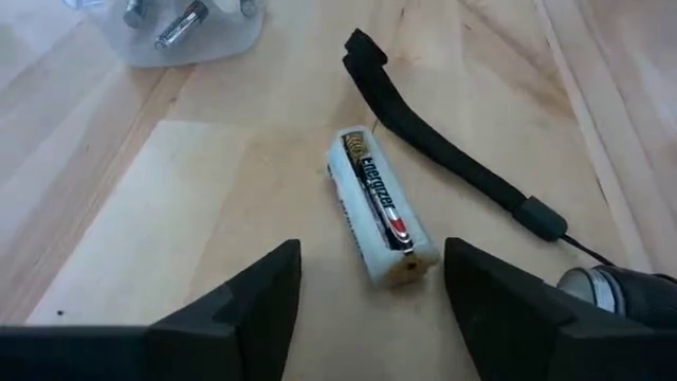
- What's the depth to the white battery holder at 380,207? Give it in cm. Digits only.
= 10.7
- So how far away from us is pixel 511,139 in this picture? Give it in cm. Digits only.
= 14.4
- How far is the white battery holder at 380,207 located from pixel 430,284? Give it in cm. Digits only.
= 2.9
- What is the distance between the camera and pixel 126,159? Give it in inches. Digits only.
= 5.5
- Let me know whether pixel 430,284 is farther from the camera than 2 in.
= yes
